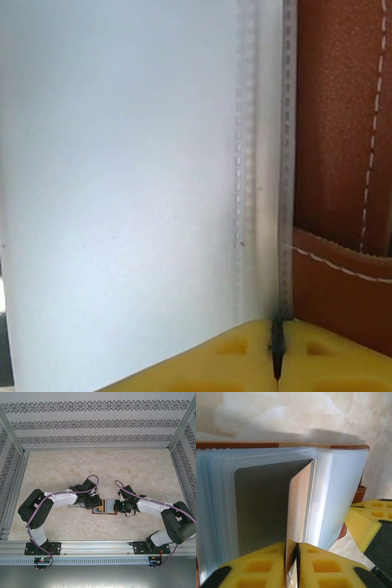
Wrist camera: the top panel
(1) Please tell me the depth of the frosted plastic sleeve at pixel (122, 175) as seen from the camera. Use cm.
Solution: That's 8.7 cm.
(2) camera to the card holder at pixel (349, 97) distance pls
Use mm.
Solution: Estimated at 71 mm.
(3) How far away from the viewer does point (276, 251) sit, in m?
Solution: Close to 0.079 m.
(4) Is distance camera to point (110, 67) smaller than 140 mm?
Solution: yep
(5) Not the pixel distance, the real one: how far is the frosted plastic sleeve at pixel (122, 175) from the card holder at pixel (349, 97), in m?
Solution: Approximately 0.039 m.
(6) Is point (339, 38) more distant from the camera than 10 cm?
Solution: nope
